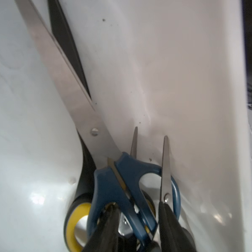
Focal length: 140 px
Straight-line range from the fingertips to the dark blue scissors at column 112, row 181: 3.0 cm.
